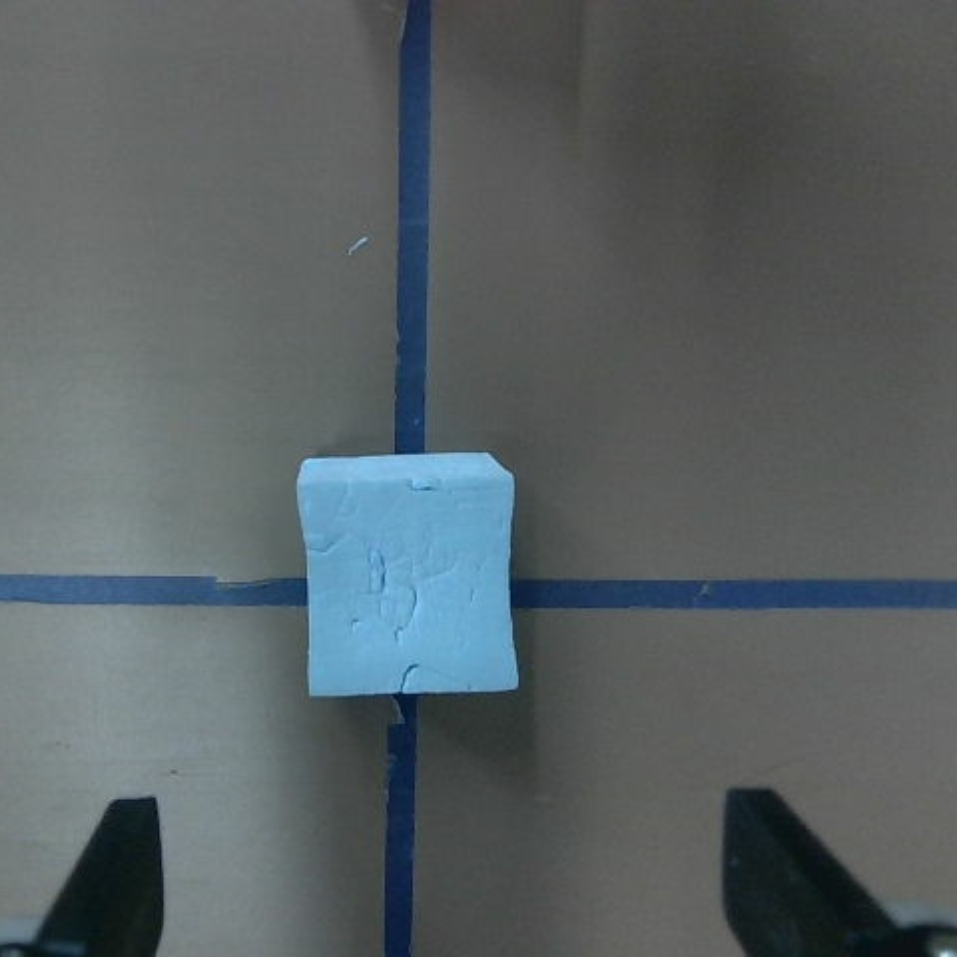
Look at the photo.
end-effector offset to the block at <405, 533>: 0 in to the left / 1 in up / 3 in forward
